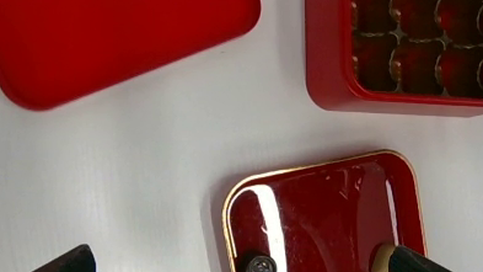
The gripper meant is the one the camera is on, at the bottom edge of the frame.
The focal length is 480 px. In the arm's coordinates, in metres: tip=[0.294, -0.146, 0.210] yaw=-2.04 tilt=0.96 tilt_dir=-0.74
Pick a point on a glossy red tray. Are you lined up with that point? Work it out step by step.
Glossy red tray: pixel (320, 218)
Spot straight below the gripper: (143, 236)
Gap right in the image ~ 0.135 m
Gap up in the image ~ 0.011 m
Image right, in the arm's axes = (cos(yaw), sin(yaw)) = (cos(-2.04), sin(-2.04)) = (-0.452, -0.892)
Image up, in the arm's axes = (-sin(yaw), cos(yaw)) = (0.892, -0.452)
Move = gap right * image right + gap up * image up = 0.135 * (-0.452, -0.892) + 0.011 * (0.892, -0.452) = (-0.051, -0.125) m
Target = tip + move = (0.294, -0.146) + (-0.051, -0.125) = (0.243, -0.271) m
Length of the move = sqrt((-0.051)**2 + (-0.125)**2) = 0.135 m
Lined up (within 0.02 m)? 0.135 >= 0.02, so no
